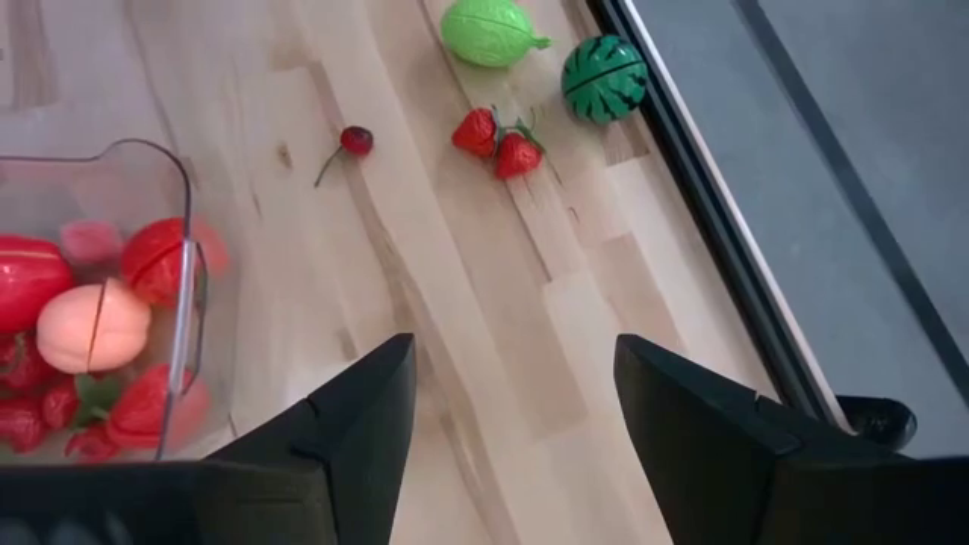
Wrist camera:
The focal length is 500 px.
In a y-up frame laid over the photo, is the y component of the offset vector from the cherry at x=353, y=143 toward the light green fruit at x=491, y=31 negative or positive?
positive
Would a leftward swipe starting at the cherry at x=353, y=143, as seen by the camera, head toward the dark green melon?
no
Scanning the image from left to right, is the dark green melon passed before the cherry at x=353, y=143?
no
